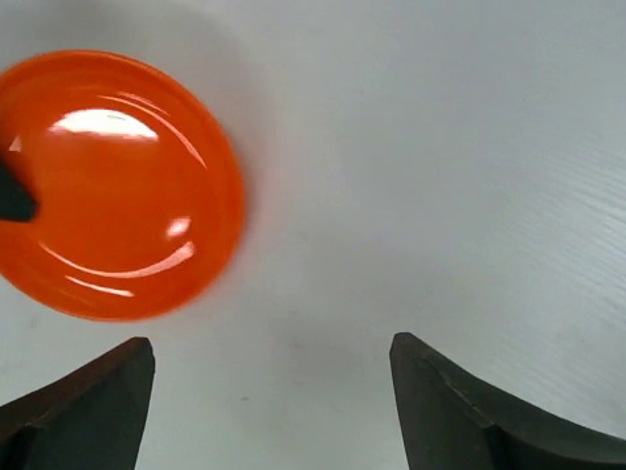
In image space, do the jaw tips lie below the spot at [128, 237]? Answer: yes
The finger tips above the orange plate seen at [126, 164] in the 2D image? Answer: no
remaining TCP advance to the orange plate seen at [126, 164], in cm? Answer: roughly 14.8 centimetres
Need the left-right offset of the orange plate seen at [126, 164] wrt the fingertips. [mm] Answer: left by 83 millimetres
